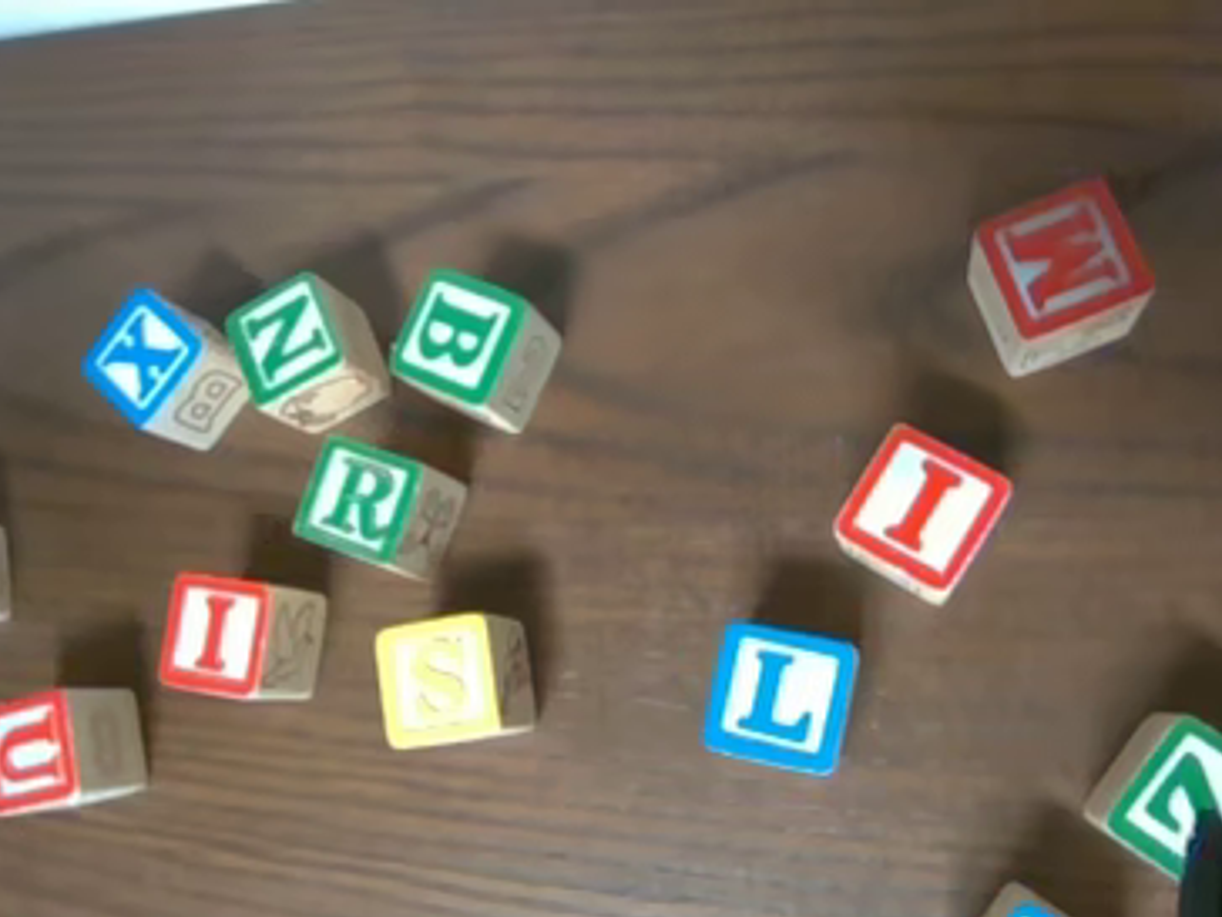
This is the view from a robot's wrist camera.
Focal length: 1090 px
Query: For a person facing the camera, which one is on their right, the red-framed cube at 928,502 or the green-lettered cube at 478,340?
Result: The green-lettered cube
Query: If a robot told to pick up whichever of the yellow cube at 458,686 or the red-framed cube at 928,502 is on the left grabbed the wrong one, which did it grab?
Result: The red-framed cube
